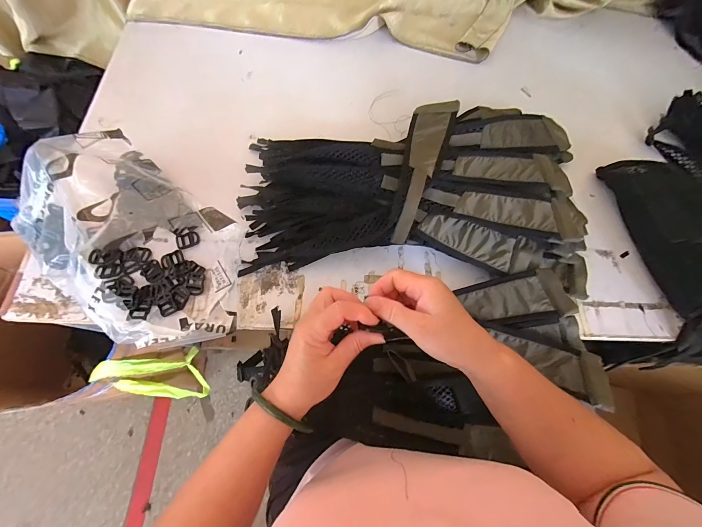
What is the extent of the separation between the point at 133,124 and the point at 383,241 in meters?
0.54

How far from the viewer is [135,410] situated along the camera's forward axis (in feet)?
3.56

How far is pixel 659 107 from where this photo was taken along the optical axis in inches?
23.34

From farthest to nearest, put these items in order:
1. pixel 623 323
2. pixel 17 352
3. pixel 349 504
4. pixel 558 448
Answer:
pixel 17 352
pixel 623 323
pixel 558 448
pixel 349 504

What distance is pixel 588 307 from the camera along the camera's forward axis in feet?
1.63

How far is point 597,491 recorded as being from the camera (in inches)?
10.38

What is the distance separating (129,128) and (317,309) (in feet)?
1.88

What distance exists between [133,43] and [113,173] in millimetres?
360

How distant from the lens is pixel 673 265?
50.9cm

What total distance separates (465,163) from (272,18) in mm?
576

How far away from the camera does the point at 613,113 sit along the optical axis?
631 mm

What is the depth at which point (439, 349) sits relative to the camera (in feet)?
0.93

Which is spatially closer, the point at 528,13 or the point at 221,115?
the point at 221,115

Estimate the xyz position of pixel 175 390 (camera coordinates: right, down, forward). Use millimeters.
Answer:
(-500, 362, 865)

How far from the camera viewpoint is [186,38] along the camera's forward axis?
674 mm

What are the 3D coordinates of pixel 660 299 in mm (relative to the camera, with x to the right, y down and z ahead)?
(503, 58, 492)

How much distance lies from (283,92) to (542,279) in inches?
23.30

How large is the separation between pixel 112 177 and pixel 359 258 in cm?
44.4

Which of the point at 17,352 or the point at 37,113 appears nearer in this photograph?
the point at 37,113

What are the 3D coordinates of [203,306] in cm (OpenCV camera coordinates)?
(-23.2, 6.8, 47.7)

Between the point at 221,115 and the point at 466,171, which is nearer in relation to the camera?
the point at 466,171

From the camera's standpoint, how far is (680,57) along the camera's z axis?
664mm

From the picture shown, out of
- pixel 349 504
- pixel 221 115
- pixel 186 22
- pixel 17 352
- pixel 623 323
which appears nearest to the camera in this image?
pixel 349 504
